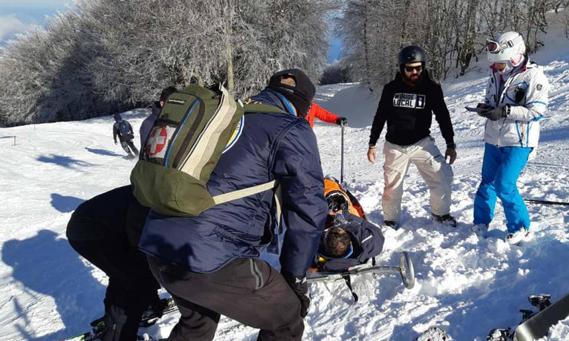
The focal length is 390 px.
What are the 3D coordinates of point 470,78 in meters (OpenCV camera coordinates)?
(8.85, -4.38, 18.57)

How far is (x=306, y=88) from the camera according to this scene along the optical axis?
7.40ft

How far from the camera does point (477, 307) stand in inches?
112

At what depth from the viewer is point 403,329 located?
2.83 meters

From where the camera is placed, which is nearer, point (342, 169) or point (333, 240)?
point (333, 240)

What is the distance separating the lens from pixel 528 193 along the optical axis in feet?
15.4

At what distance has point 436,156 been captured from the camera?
406cm

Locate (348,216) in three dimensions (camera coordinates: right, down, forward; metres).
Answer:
(0.60, 0.44, 3.69)

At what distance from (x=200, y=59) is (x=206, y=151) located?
19659 mm

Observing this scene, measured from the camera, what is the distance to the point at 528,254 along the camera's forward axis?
329 cm

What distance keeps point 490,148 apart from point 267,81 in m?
19.2

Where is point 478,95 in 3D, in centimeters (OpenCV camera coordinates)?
(667, -256, 1338)

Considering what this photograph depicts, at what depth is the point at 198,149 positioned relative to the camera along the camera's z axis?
66.5 inches

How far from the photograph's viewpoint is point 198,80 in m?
21.0

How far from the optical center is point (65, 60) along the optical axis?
30.3m

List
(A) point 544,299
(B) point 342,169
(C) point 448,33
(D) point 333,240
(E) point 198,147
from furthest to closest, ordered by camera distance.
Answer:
(C) point 448,33 > (B) point 342,169 > (D) point 333,240 > (A) point 544,299 > (E) point 198,147

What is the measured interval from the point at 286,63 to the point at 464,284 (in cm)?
2128

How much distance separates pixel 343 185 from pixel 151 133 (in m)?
3.24

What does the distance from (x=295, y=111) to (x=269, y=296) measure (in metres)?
1.00

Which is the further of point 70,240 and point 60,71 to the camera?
point 60,71

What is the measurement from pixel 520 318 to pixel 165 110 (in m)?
2.63

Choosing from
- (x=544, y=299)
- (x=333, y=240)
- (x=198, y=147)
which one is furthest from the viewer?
(x=333, y=240)

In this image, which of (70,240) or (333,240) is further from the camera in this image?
(333,240)
